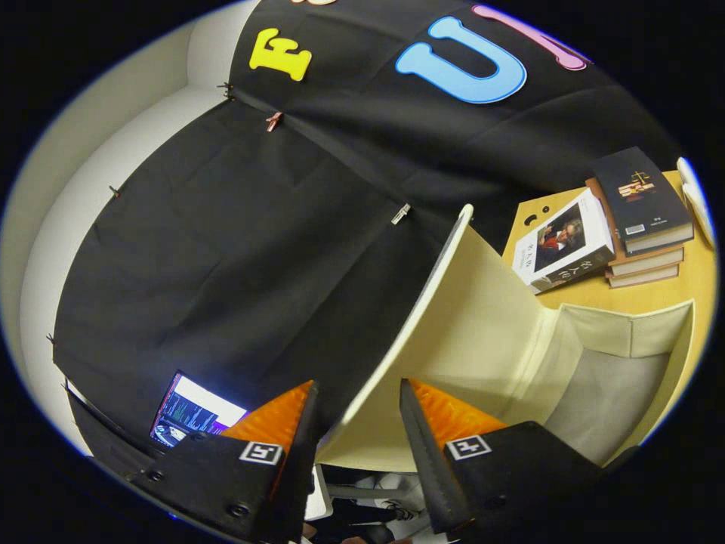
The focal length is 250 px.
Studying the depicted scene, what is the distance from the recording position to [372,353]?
2.892 feet

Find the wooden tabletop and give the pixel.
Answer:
(698, 283)

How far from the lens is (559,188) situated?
0.534 metres

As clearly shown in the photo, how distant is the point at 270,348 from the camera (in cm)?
77.9

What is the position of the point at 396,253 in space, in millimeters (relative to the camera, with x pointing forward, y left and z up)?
(953, -133, 83)

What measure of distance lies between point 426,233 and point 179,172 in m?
1.114

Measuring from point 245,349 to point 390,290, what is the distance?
0.583m

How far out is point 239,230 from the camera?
81.0 centimetres

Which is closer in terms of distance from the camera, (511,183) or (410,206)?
(511,183)

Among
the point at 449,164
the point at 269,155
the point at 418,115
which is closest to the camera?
the point at 418,115

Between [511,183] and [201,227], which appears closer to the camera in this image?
[511,183]

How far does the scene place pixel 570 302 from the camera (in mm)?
353

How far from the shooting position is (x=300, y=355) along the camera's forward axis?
31.70 inches

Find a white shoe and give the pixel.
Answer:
(391,505)

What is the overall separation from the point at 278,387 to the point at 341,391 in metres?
0.240

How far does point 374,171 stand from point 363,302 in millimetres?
597

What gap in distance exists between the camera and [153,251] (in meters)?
0.703

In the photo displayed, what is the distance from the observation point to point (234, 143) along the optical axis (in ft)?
2.734

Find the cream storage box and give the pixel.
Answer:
(626,332)

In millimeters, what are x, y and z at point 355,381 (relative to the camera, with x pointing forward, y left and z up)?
(852, 27, -471)
